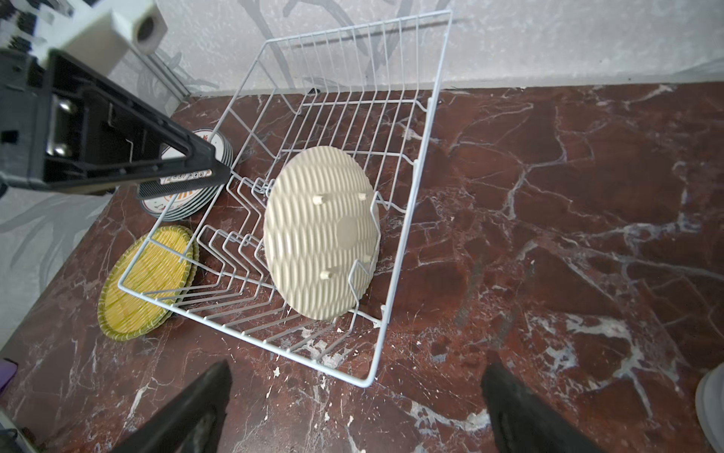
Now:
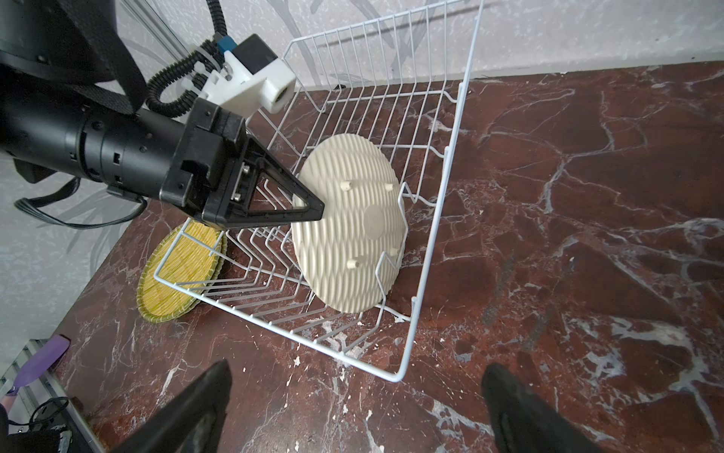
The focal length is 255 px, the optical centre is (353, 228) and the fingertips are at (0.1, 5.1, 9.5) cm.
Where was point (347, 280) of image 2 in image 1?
[320, 291]
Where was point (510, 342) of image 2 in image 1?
[480, 341]
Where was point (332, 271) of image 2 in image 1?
[306, 284]
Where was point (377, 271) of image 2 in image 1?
[350, 278]
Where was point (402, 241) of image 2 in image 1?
[375, 248]
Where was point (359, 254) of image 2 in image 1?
[332, 265]
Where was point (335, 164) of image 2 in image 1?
[307, 179]
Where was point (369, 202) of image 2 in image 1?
[342, 214]
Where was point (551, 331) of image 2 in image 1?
[516, 329]
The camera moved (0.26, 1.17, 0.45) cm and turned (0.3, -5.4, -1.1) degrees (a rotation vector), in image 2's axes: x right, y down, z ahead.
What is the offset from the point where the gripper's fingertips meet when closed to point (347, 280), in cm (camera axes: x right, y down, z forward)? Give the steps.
In image 1: (320, 291)
Lens distortion: small, but non-square pixels can throw off triangulation
Depth by eye ≈ 25.1 cm
Right of the camera ≈ -0.7 cm
Down from the camera ≈ 4.8 cm
From the fingertips = (right, down, depth) - fingertips = (-0.7, 4.8, 25.1) - (0.1, 5.1, 9.5) = (-0.8, -0.3, 15.6) cm
Between the fingers? no
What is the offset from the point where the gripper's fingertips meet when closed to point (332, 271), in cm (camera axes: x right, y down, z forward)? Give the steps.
In image 1: (306, 284)
Lens distortion: small, but non-square pixels can throw off triangulation
Depth by eye ≈ 24.1 cm
Right of the camera ≈ -2.0 cm
Down from the camera ≈ 3.9 cm
From the fingertips = (right, down, depth) - fingertips = (-2.0, 3.9, 24.1) - (0.1, 5.1, 9.5) = (-2.1, -1.2, 14.6) cm
Between the fingers? no
